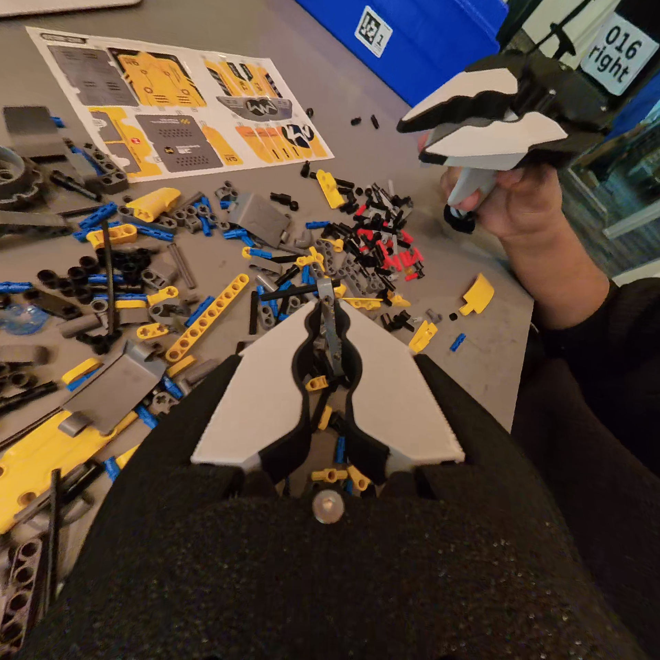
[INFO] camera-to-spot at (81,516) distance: 12cm
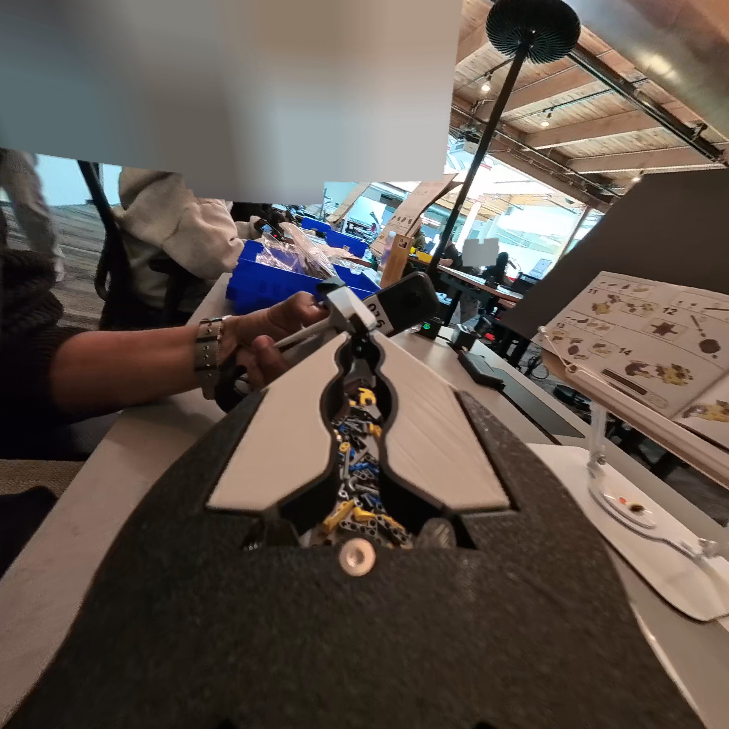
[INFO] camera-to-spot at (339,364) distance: 11cm
